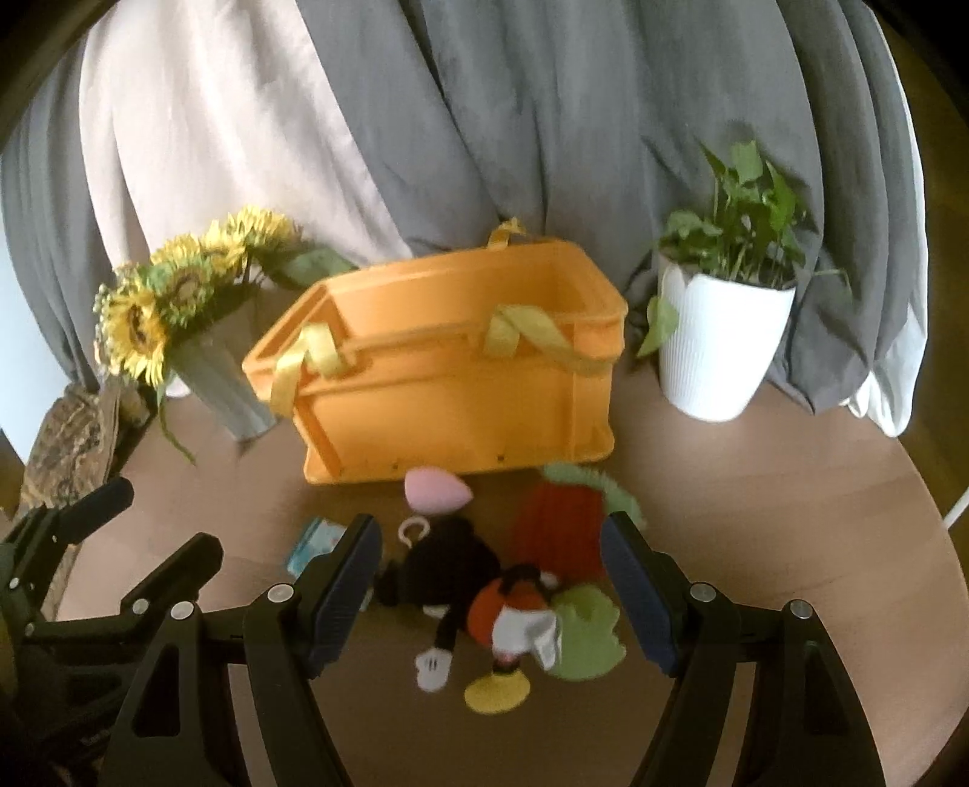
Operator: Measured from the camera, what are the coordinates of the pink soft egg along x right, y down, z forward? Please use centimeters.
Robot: (-4.4, 5.7, 28.3)
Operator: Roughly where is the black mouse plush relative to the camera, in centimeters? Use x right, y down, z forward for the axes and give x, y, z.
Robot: (-0.6, 9.5, 17.7)
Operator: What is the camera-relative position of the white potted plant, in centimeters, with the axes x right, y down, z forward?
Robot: (19.6, -6.5, 26.8)
